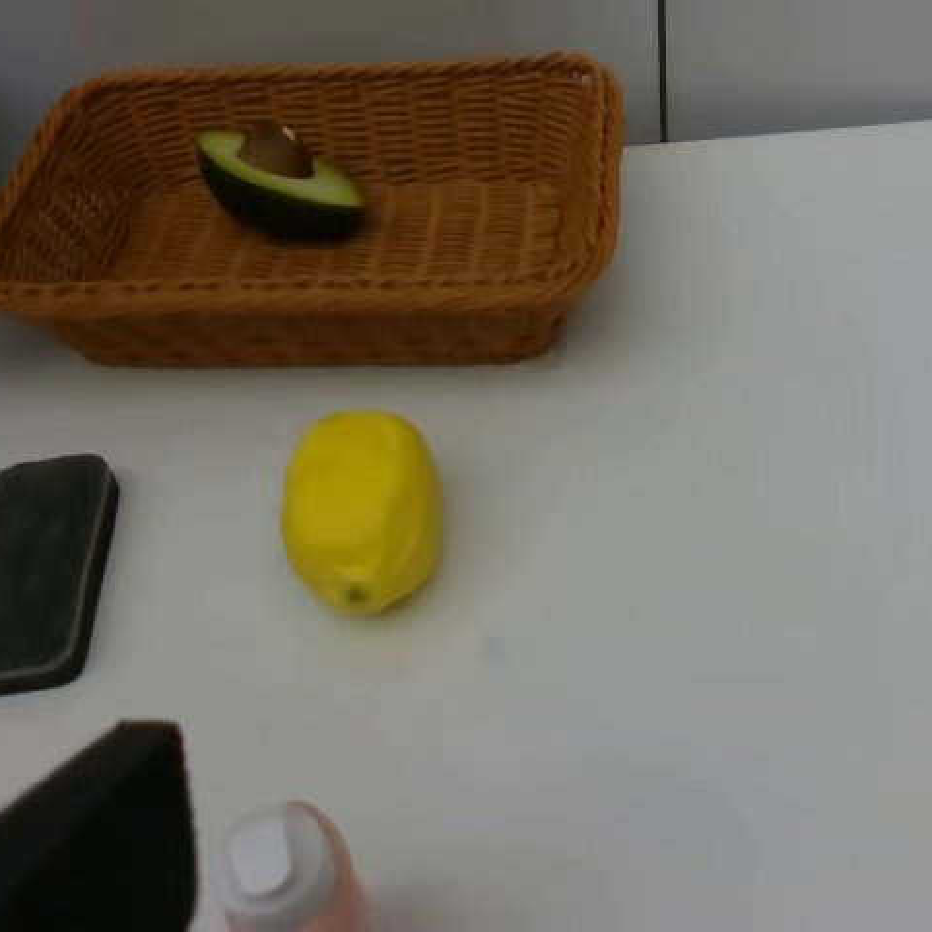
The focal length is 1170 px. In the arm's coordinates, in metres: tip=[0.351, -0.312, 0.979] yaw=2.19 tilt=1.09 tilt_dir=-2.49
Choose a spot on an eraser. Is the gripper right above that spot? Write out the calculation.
Eraser: pixel (33, 575)
Spot straight below the gripper: below the image
Gap right in the image: about -0.224 m
Gap up in the image: about 0.209 m
Image right, in the arm's axes = (cos(yaw), sin(yaw)) = (cos(2.19), sin(2.19)) = (-0.580, 0.814)
Image up, in the arm's axes = (-sin(yaw), cos(yaw)) = (-0.814, -0.580)
Move = gap right * image right + gap up * image up = -0.224 * (-0.580, 0.814) + 0.209 * (-0.814, -0.580) = (-0.040, -0.304) m
Target = tip + move = (0.351, -0.312) + (-0.040, -0.304) = (0.311, -0.616) m
Length of the move = sqrt((-0.040)^2 + (-0.304)^2) = 0.307 m
Lined up (within 0.02 m)? 0.307 >= 0.02, so no
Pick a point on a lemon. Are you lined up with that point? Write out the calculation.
Lemon: pixel (362, 509)
Spot straight below the gripper: below the image
Gap right in the image: about -0.090 m
Gap up in the image: about 0.208 m
Image right, in the arm's axes = (cos(yaw), sin(yaw)) = (cos(2.19), sin(2.19)) = (-0.580, 0.814)
Image up, in the arm's axes = (-sin(yaw), cos(yaw)) = (-0.814, -0.580)
Move = gap right * image right + gap up * image up = -0.090 * (-0.580, 0.814) + 0.208 * (-0.814, -0.580) = (-0.117, -0.194) m
Target = tip + move = (0.351, -0.312) + (-0.117, -0.194) = (0.234, -0.506) m
Length of the move = sqrt((-0.117)^2 + (-0.194)^2) = 0.227 m
Lined up (within 0.02 m)? 0.227 >= 0.02, so no
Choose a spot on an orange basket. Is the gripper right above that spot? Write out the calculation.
Orange basket: pixel (334, 334)
Spot straight below the gripper: below the image
Gap right in the image: about -0.119 m
Gap up in the image: about 0.326 m
Image right, in the arm's axes = (cos(yaw), sin(yaw)) = (cos(2.19), sin(2.19)) = (-0.580, 0.814)
Image up, in the arm's axes = (-sin(yaw), cos(yaw)) = (-0.814, -0.580)
Move = gap right * image right + gap up * image up = -0.119 * (-0.580, 0.814) + 0.326 * (-0.814, -0.580) = (-0.196, -0.286) m
Target = tip + move = (0.351, -0.312) + (-0.196, -0.286) = (0.155, -0.598) m
Length of the move = sqrt((-0.196)^2 + (-0.286)^2) = 0.347 m
Lined up (within 0.02 m)? 0.347 >= 0.02, so no
